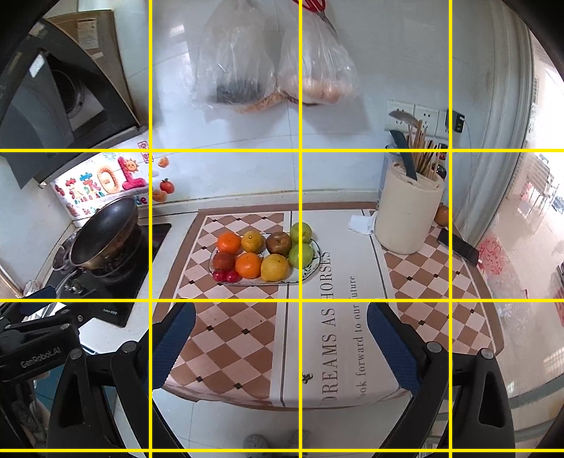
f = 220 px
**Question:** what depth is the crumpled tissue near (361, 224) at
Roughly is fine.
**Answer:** 58 cm.

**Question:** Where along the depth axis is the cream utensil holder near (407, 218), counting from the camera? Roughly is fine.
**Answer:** 44 cm.

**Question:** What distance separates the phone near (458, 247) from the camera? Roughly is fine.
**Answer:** 48 cm.

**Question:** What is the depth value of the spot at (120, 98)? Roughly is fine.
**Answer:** 33 cm.

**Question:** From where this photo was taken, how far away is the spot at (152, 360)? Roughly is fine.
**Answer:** 7 cm.

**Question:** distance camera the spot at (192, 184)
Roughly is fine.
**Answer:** 66 cm.

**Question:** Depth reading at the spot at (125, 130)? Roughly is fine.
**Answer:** 42 cm.

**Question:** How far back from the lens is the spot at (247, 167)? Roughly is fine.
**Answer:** 62 cm.

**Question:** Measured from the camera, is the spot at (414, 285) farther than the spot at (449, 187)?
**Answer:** No.

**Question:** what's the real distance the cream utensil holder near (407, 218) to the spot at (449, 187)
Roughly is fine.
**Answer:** 36 cm.

